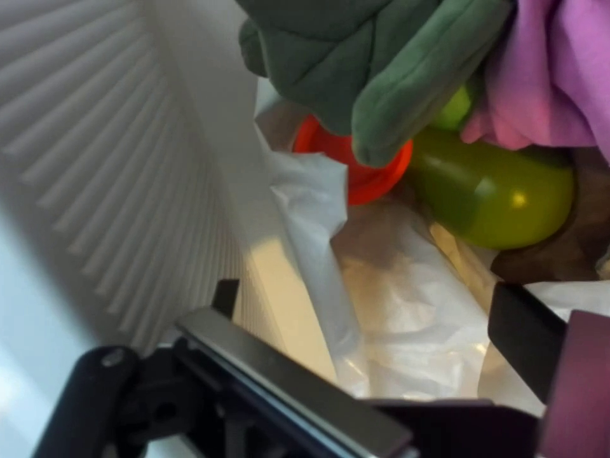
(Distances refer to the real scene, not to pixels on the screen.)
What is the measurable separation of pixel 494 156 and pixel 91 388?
0.608ft

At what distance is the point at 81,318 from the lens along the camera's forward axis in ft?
0.342

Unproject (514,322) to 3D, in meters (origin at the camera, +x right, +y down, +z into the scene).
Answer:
(0.066, 0.030, 0.151)

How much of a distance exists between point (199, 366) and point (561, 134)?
139 mm

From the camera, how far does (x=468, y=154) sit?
8.43 inches

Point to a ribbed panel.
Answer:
(113, 159)

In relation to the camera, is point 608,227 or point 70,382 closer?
point 70,382

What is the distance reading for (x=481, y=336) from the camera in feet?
0.682

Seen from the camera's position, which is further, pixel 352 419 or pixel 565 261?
pixel 565 261

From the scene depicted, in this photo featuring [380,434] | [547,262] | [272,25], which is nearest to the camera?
[380,434]

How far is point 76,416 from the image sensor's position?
81 mm

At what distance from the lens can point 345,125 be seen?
154mm

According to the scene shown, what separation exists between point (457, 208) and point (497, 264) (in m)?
0.051

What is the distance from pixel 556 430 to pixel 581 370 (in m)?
0.026

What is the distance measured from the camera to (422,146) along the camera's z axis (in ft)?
0.735

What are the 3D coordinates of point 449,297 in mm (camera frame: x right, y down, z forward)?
(64, 31, 212)

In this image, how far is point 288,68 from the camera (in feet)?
0.447

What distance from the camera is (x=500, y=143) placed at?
0.179 m
